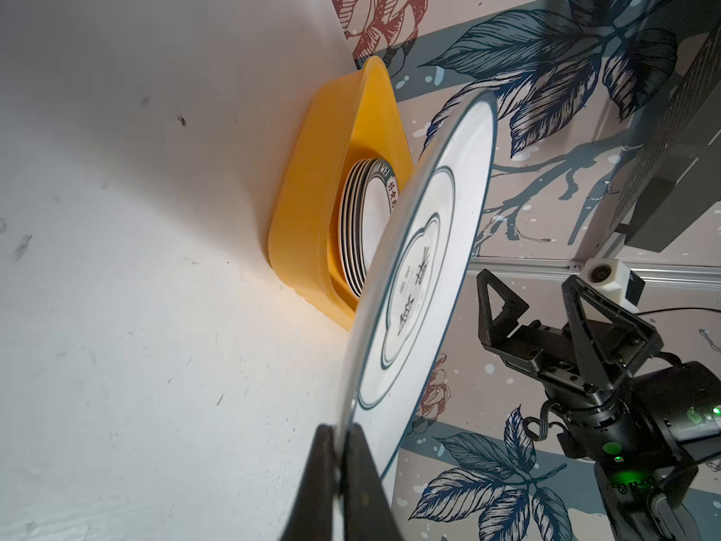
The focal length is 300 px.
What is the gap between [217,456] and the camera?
0.23 metres

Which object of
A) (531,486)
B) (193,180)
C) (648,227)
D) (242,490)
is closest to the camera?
(193,180)

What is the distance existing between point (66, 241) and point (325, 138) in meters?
0.20

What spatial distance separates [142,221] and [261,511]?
0.903 ft

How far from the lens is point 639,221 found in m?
0.40

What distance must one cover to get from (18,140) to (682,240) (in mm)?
989

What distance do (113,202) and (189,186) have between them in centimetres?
4.9

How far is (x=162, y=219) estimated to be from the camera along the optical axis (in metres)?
0.18

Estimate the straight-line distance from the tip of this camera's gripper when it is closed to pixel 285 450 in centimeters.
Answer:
27.3

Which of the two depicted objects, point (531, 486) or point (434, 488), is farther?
point (434, 488)

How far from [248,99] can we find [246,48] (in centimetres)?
3.6

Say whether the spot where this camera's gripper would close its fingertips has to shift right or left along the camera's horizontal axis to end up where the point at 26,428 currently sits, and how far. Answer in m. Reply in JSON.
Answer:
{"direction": "left", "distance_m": 0.144}

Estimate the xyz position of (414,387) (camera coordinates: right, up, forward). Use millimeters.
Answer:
(32, -67, 191)

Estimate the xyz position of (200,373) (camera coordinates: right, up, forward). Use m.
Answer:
(-0.118, -0.070, 0.215)

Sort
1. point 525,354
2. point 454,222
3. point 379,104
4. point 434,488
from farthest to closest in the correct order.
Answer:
1. point 434,488
2. point 379,104
3. point 525,354
4. point 454,222

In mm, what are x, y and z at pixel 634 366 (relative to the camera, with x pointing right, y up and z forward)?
(210, -69, 254)

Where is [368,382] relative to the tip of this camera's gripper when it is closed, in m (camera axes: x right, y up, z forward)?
(0.011, 0.005, 0.035)

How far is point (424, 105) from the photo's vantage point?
0.49m

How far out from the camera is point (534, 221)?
28.78 inches

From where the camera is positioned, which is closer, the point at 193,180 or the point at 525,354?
the point at 193,180

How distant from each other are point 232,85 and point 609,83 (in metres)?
0.48

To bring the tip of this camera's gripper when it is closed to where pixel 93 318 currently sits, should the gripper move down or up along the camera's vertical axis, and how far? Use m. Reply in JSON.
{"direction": "up", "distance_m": 0.025}

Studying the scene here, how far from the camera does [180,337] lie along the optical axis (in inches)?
7.79

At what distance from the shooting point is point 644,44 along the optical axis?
379 mm

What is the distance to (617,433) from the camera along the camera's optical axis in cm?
31.6

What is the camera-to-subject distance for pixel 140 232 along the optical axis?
0.553ft

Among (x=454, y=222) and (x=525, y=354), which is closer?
(x=454, y=222)
